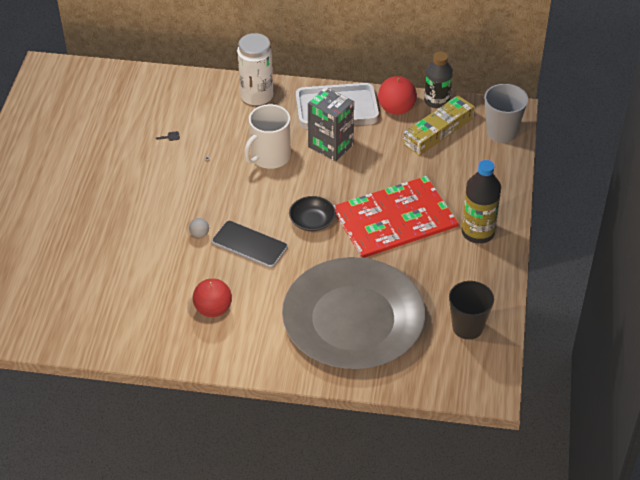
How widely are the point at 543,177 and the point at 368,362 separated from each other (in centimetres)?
174.4

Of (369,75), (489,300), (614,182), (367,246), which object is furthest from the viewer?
(369,75)

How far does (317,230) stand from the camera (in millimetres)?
2636

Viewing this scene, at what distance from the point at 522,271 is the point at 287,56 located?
0.970 m

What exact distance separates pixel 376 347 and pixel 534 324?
1.273 metres

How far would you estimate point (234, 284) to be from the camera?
8.423 feet

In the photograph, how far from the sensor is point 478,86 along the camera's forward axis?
10.648 feet

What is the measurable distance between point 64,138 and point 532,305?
146.2 cm

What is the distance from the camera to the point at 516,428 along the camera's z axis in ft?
7.784

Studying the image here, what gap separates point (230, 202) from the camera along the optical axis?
8.900ft

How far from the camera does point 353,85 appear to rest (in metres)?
2.922

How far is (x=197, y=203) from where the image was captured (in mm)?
2711

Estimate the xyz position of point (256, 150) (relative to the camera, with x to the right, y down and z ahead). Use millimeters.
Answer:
(-131, -184, 2753)

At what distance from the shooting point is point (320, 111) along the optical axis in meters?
2.715

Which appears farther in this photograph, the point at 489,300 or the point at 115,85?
the point at 115,85

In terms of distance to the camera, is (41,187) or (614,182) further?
(614,182)

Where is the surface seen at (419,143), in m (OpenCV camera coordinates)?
(0.207, -0.201, 2.775)
